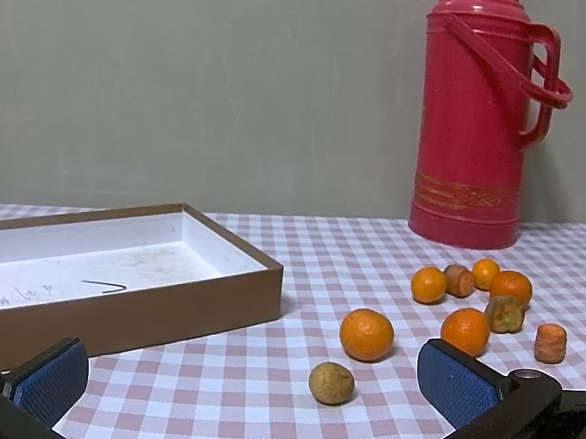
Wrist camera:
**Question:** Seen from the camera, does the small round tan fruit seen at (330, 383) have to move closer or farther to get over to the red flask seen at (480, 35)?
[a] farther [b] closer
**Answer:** [a] farther

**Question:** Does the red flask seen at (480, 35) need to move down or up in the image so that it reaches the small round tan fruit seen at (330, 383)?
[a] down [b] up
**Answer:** [a] down

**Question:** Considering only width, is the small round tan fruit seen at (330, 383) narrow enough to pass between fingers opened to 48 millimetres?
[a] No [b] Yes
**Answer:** [b] Yes

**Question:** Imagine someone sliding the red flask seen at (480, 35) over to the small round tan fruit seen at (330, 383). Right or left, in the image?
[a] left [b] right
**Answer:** [a] left

